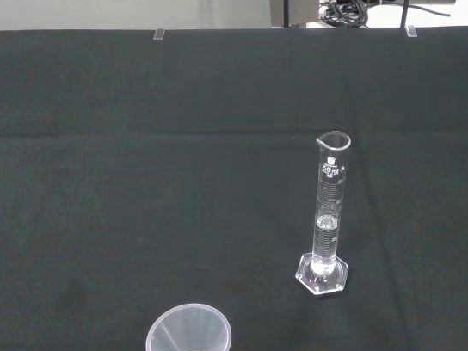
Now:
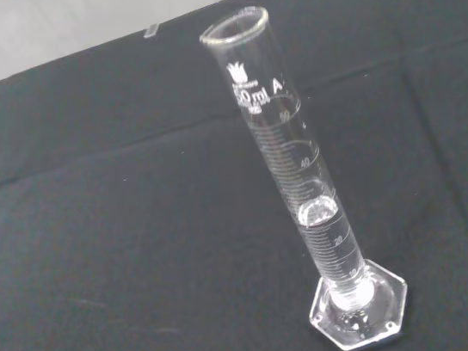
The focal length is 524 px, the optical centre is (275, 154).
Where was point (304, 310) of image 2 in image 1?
[292, 270]
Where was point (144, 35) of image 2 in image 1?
[153, 37]
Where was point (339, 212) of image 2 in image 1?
[338, 226]
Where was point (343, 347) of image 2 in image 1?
[314, 293]
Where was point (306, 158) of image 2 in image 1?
[339, 200]
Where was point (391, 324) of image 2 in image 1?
[339, 285]
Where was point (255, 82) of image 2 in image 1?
[336, 166]
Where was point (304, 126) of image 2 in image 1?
[343, 185]
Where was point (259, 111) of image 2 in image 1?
[331, 176]
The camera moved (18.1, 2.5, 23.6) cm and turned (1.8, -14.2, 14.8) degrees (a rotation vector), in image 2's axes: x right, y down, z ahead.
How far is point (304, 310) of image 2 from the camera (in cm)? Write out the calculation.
In image 1: (292, 270)
Lens distortion: small
Corrected for the turn = (292, 270) rotated by (-1.8, 14.2, -14.8) degrees = (459, 267)
Parallax in x = 459 - 304 = 155 px
Pixels from centre = 459 - 275 = 184 px
Depth = (focal length × move right - pixels from centre × move ahead) / parallax = (524 × 18.1 - 184 × 23.6) / 155 = (9484.4 - 4342.4) / 155 = 5142 / 155 = 33.2 cm
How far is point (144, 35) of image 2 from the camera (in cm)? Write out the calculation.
In image 1: (153, 37)
Lens distortion: small
Corrected for the turn = (153, 37) rotated by (-1.8, 14.2, -14.8) degrees = (261, 75)
Parallax in x = 261 - 144 = 117 px
Pixels from centre = 261 - 275 = -14 px
Depth = (focal length × move right - pixels from centre × move ahead) / parallax = (524 × 18.1 - (-14) × 23.6) / 117 = (9484.4 - (-330.4)) / 117 = 9814.8 / 117 = 83.9 cm
